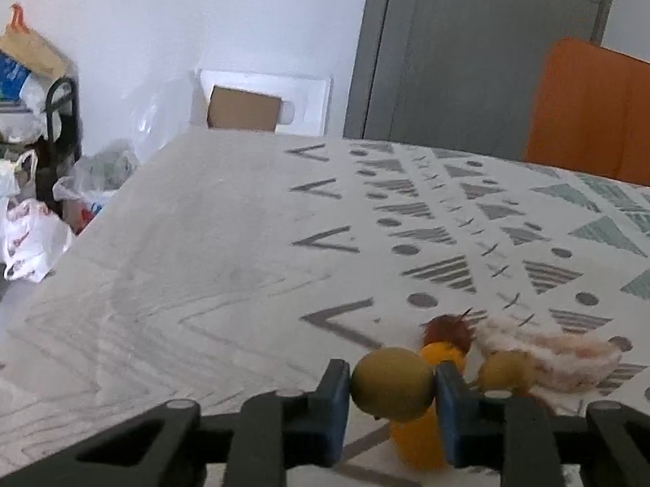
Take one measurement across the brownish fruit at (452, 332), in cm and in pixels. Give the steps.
Physical span ~ 2.6 cm
Edge pixels: (425, 326), (472, 337)
Apparent span = sqrt((472 - 425)**2 + (337 - 326)**2) = 48 px
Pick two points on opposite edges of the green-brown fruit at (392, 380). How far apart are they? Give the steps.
Physical span ~ 2.1 cm
Edge pixels: (392, 348), (392, 420)
Apparent span = 420 - 348 = 72 px
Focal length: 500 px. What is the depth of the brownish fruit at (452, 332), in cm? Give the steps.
Distance = focal length * physical span / apparent span = 500 * 2.6 / 48 = 27.1 cm
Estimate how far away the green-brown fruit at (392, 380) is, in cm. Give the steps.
Distance = focal length * physical span / apparent span = 500 * 2.1 / 72 = 14.6 cm
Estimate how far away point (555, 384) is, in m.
0.25
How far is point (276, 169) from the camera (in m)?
0.43
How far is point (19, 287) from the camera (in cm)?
116.9
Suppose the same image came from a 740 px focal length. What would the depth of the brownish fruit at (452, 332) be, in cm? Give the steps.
Distance = focal length * physical span / apparent span = 740 * 2.6 / 48 = 40.1 cm
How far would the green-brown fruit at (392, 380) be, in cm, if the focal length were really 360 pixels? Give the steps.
Distance = focal length * physical span / apparent span = 360 * 2.1 / 72 = 10.5 cm
